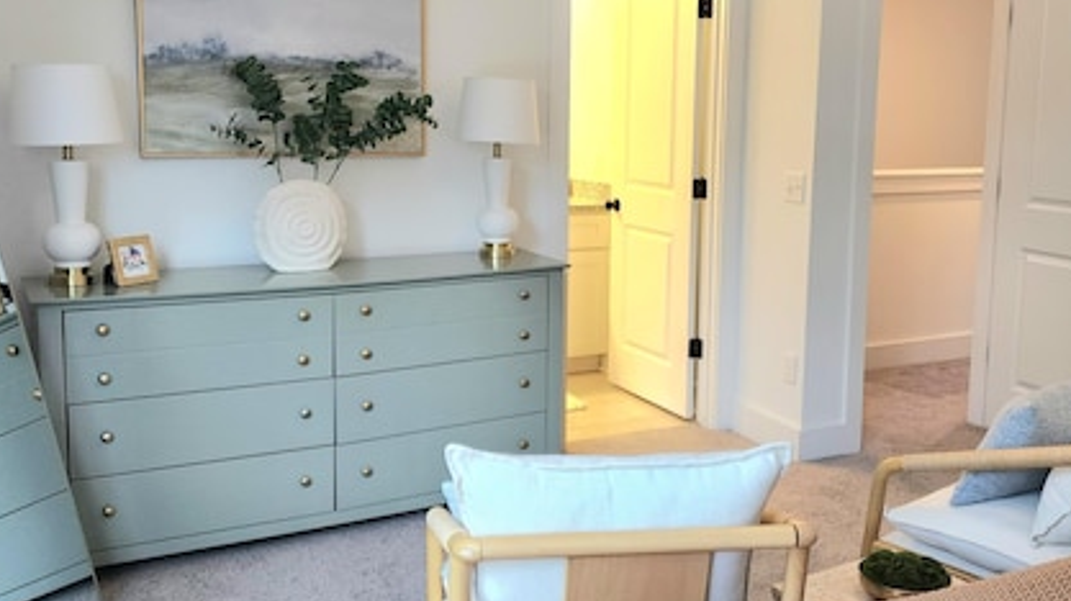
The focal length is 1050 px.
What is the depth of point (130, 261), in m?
3.135
